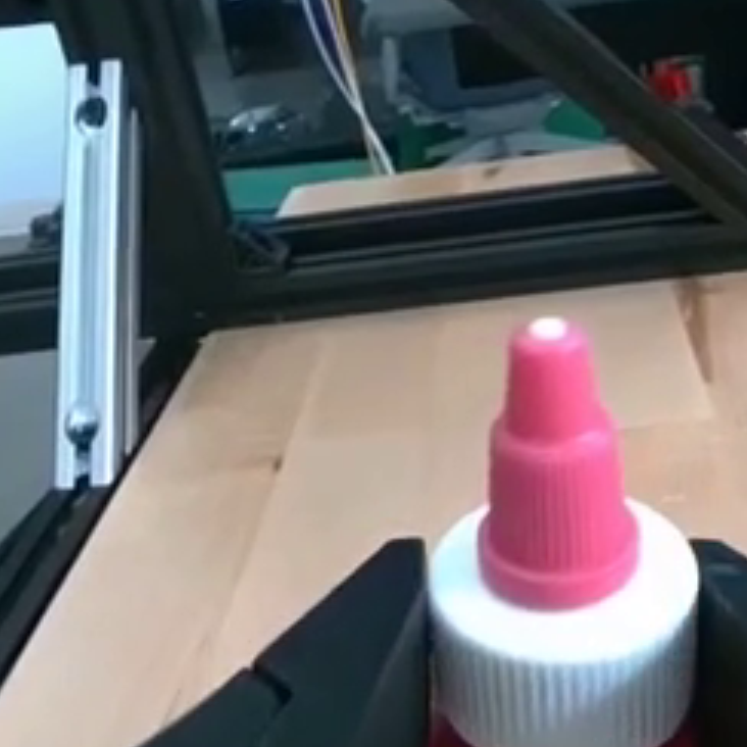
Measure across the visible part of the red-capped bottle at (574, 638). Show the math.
Real span ≈ 2.4 cm
Opposite edges: (436, 638), (693, 638)
Span in pixels = 693 - 436 = 257 px
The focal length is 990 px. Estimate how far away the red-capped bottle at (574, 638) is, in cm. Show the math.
Depth = focal length · real span / span in pixels = 990 · 2.4 / 257 = 9.2 cm
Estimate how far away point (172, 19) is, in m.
0.351
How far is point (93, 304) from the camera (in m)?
0.334
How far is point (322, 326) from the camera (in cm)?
38.8
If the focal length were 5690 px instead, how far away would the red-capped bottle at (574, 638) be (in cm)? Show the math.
Depth = focal length · real span / span in pixels = 5690 · 2.4 / 257 = 53.1 cm
